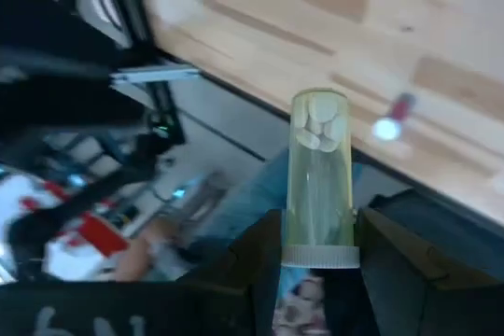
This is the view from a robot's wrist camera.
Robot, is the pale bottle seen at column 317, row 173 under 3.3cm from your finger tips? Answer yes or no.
yes
